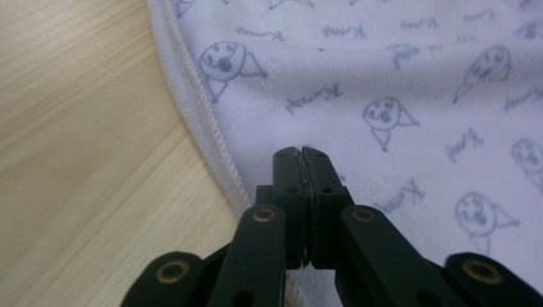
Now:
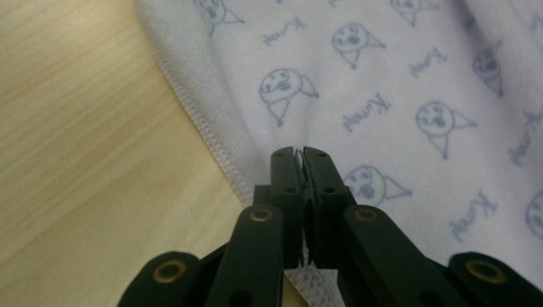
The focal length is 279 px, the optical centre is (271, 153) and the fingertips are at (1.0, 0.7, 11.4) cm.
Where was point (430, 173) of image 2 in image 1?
[369, 162]
